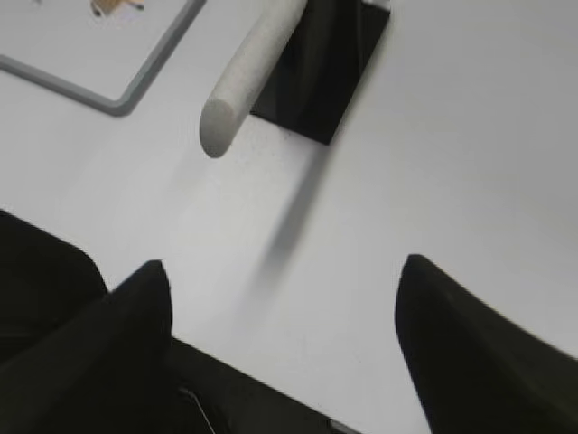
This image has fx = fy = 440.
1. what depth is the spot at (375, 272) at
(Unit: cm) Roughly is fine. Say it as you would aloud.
Thirty-three centimetres.
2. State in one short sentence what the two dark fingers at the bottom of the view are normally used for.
They are used to grip and pick up objects.
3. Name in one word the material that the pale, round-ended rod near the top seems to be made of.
Wood
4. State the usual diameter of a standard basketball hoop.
About 46 cm (18 inches)
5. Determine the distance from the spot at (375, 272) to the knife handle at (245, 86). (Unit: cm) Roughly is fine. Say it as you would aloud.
Eighteen centimetres.
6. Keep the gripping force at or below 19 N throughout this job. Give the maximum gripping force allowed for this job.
19 N
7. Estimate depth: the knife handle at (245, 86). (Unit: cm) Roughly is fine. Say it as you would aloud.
Twenty-two centimetres.
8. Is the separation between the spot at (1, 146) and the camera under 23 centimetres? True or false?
False.
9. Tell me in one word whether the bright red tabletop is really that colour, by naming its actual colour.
White
